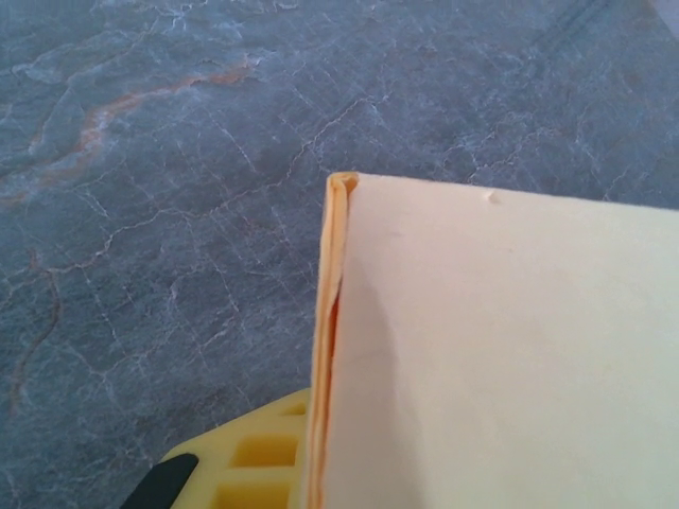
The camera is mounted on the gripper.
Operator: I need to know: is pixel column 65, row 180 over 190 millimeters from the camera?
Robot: No
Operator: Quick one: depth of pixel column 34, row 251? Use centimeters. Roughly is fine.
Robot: Roughly 12 centimeters
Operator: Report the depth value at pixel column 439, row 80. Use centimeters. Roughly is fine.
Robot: Roughly 25 centimeters
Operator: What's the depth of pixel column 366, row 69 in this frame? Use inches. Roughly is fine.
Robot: Roughly 9 inches
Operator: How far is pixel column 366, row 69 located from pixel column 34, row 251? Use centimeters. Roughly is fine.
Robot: Roughly 18 centimeters
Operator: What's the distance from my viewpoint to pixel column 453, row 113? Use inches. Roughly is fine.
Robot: Roughly 9 inches
